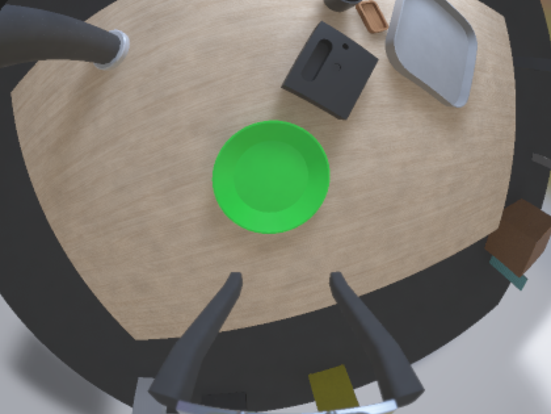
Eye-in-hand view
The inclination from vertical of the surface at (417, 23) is 90 degrees.
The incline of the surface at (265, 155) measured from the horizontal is 0 degrees.
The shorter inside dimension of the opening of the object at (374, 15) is 4.0 centimetres.
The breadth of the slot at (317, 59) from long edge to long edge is 2.9 centimetres.
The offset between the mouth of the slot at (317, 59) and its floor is 2.3 centimetres.
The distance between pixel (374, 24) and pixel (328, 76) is 20.1 centimetres.
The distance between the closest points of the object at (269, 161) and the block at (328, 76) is 5.5 centimetres.
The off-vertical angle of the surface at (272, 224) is 58 degrees.
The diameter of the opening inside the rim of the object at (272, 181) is 23.2 centimetres.
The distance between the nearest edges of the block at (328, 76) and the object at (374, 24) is 6.8 centimetres.
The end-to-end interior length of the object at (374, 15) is 6.9 centimetres.
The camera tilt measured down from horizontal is 65 degrees.
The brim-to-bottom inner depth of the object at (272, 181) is 2.3 centimetres.
